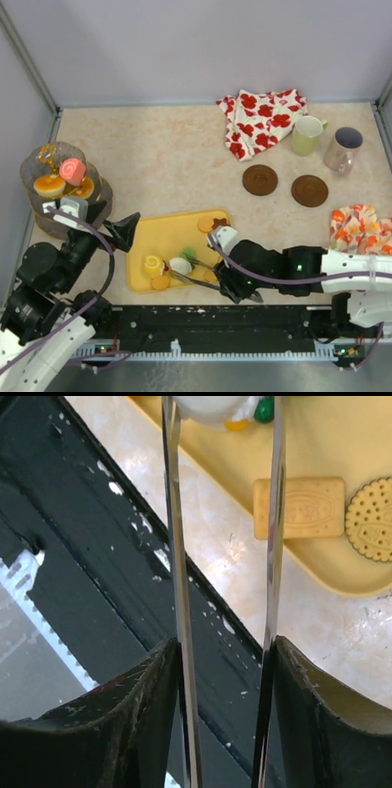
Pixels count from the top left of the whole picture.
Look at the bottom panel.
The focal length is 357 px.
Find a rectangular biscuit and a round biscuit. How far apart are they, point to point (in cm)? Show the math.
Rectangular biscuit: pixel (310, 507), depth ≈ 21.2 cm
Round biscuit: pixel (387, 518), depth ≈ 21.0 cm
Difference across the image ≈ 4.6 cm
Depth difference = 21.2 - 21.0 = 0.2 cm
Straight-line distance = sqrt(difference across the image^2 + depth difference^2) = sqrt(4.6^2 + 0.2^2) = 4.6 cm
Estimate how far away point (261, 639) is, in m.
0.251
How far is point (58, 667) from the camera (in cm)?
28.2
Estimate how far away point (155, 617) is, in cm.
26.1
